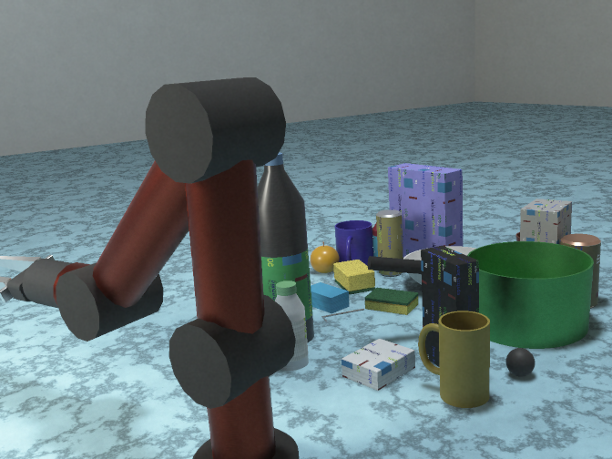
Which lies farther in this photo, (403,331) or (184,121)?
(403,331)

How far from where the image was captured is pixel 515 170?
2.388 meters

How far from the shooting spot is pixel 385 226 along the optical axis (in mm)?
1321

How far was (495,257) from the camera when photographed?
1141mm

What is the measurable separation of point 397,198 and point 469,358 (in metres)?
0.669

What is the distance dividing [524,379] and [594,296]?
0.301 m

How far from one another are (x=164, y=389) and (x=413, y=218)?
27.25 inches

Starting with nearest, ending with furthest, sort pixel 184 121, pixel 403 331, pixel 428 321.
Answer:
pixel 184 121 < pixel 428 321 < pixel 403 331

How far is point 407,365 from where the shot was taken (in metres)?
0.940

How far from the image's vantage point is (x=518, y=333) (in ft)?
3.231

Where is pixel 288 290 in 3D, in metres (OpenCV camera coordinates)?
(-0.026, 0.089, 0.958)

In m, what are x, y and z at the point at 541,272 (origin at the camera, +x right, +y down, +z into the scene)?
(0.420, 0.077, 1.136)

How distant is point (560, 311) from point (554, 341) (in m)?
0.048

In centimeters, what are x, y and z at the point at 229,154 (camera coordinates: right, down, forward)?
(-6.8, -6.7, 58.6)

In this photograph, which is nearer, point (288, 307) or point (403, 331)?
point (288, 307)

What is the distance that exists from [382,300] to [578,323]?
1.109ft

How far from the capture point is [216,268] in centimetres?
62.9

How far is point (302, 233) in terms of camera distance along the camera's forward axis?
1.029 metres

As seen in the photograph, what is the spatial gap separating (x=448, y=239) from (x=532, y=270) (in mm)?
252

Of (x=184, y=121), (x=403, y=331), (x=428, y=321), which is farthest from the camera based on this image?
(x=403, y=331)

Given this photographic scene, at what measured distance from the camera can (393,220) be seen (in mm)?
1317

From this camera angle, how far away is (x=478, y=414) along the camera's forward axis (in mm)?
820
